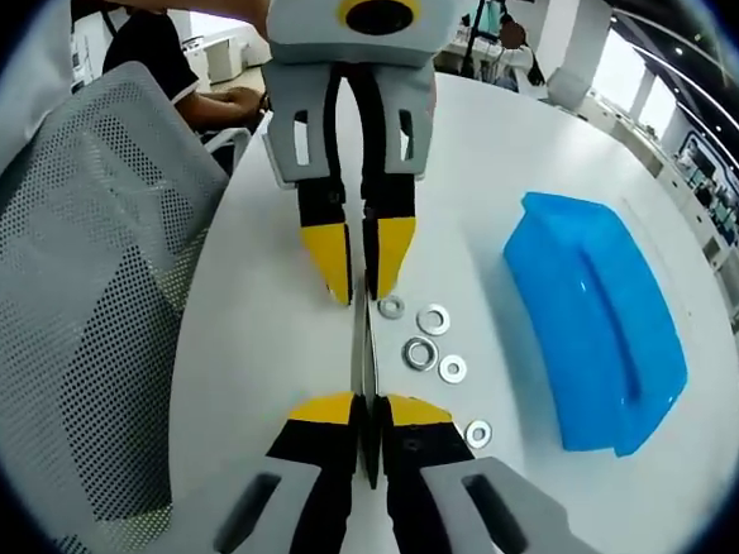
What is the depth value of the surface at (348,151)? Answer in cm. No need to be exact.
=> 24
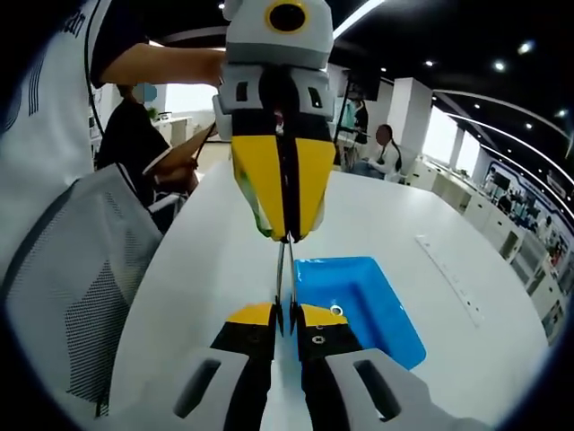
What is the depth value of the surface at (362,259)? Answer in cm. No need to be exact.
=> 25
